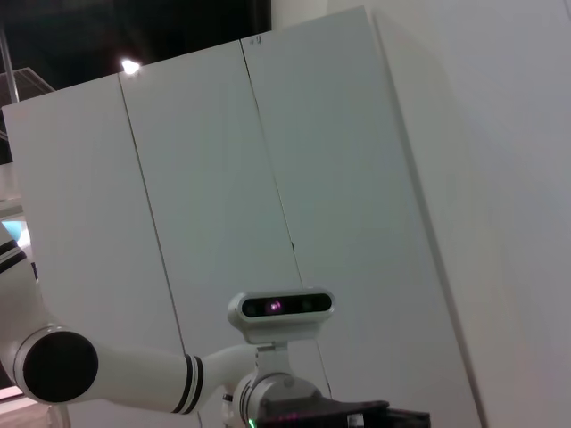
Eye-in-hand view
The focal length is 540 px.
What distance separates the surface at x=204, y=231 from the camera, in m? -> 1.377m
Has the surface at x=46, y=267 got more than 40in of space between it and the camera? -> yes
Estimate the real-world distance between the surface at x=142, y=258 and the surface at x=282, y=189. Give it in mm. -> 395mm
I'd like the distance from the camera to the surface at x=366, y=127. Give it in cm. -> 138.9cm
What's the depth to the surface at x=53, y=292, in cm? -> 136.5cm
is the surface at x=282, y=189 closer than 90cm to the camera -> no
